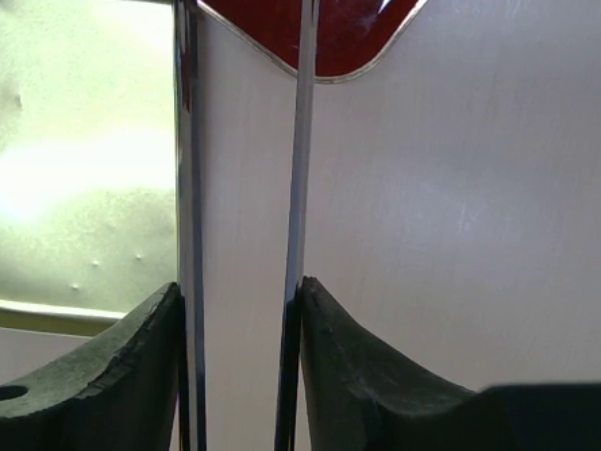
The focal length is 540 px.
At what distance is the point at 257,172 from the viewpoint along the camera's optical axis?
0.259 meters

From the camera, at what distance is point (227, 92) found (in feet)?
0.804

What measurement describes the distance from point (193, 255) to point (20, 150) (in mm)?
100

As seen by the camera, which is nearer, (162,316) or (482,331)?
(162,316)

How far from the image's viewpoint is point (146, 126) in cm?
24.9

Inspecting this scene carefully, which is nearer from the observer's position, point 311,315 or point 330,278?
point 311,315

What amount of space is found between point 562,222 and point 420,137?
0.082 meters

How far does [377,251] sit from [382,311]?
1.35 inches

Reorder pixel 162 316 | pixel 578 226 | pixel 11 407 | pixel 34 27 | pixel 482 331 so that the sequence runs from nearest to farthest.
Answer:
pixel 11 407, pixel 162 316, pixel 34 27, pixel 578 226, pixel 482 331

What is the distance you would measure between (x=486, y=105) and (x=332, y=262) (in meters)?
0.103

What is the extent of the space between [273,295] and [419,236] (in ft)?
0.264

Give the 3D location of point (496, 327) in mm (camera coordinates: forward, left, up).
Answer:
(288, -103, -54)

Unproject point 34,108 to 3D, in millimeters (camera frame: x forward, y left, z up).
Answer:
(246, 128, 56)

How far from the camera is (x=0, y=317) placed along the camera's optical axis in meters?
0.282

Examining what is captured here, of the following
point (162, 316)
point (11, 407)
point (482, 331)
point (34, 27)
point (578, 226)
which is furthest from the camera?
point (482, 331)

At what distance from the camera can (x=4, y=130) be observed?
250 mm

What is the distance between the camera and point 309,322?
0.385ft

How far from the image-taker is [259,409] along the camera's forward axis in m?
0.309

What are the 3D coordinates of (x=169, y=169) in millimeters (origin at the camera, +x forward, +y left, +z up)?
(257, 64, 27)

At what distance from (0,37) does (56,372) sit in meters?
0.212

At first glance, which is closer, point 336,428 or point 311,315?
point 336,428

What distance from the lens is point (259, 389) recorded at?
0.997 ft

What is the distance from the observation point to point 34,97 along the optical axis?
0.245m
